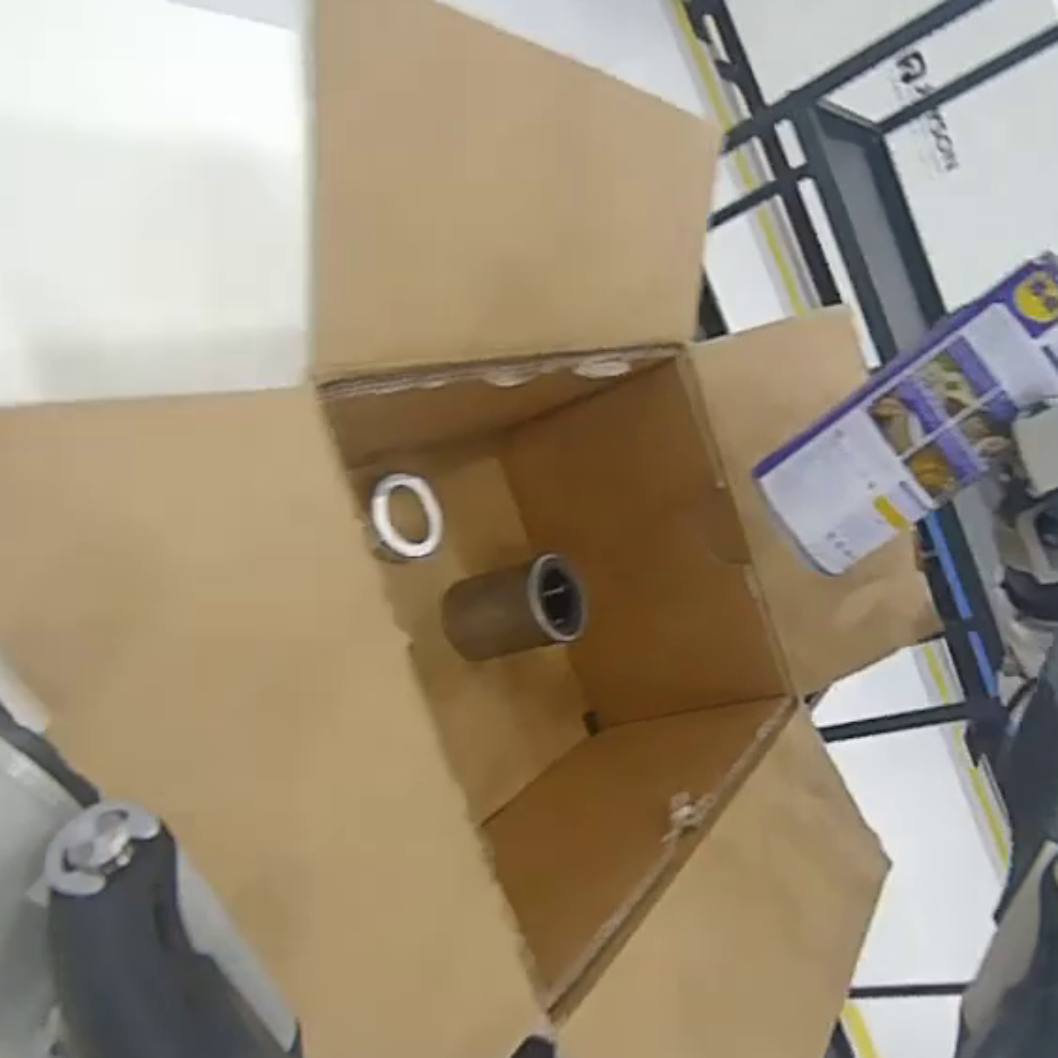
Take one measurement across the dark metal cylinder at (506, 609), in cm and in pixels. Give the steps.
Real span ≈ 8.6 cm
Edges: (442, 623), (585, 593)
Span in pixels = √((585 − 442)² + (623 − 593)²) = 146 px
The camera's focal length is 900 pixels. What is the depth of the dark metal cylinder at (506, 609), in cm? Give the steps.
Distance = focal length × real span / span in pixels = 900 × 8.6 / 146 = 53.0 cm
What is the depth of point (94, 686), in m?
0.20
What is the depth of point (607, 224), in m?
0.41
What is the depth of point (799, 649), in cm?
55.9
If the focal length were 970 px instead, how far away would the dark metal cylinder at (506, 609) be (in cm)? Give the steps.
Distance = focal length × real span / span in pixels = 970 × 8.6 / 146 = 57.1 cm
